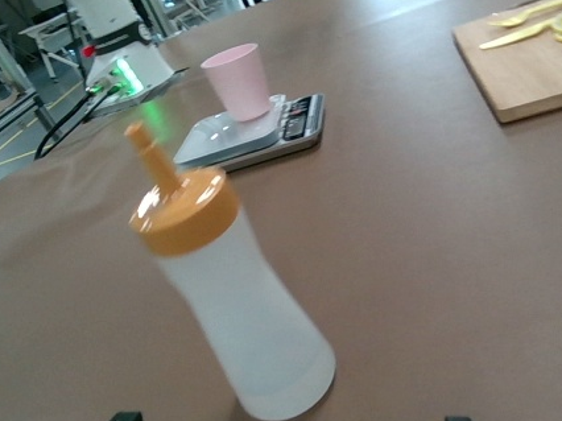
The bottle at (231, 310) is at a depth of 0.28 meters.
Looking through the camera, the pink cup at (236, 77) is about 0.66 meters away.
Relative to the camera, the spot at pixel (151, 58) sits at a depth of 1.25 meters.
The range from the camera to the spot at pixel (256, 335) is 0.29 meters.
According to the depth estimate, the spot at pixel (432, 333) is 0.33 meters from the camera.
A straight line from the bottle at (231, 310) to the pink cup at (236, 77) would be 0.45 meters long.
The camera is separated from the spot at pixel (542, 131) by 0.48 meters.
